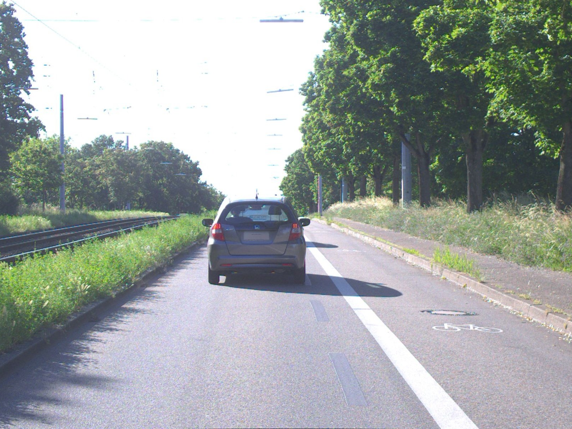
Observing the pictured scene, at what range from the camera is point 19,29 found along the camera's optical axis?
73609mm

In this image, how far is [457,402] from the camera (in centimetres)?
903

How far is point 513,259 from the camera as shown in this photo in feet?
83.5

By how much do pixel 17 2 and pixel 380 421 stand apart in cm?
6952

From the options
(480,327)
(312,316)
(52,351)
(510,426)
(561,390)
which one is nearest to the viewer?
(510,426)

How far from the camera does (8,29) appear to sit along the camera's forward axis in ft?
238

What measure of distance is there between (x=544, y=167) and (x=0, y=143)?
34.3 m

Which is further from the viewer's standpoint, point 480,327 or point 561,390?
point 480,327

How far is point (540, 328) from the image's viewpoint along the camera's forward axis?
14.4 m

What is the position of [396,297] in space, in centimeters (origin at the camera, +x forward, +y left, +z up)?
(1818, -163, -123)

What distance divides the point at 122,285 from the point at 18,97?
196 feet

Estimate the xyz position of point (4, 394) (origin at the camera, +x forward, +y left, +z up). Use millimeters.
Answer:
(9266, 2130, -1353)

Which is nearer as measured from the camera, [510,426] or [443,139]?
[510,426]

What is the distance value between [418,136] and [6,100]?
2522cm

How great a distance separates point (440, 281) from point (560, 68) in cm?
766

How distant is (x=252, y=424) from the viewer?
8.09 meters

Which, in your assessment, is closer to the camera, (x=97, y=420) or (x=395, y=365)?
(x=97, y=420)

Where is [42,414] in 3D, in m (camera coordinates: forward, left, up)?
(8.32, 1.65, -1.35)

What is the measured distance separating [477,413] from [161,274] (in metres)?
13.9

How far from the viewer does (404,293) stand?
18.9 meters

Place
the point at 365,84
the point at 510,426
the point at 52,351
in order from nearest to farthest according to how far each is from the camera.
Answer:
the point at 510,426
the point at 52,351
the point at 365,84

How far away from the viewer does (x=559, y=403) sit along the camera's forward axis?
29.5ft

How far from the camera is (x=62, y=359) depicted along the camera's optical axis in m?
11.1
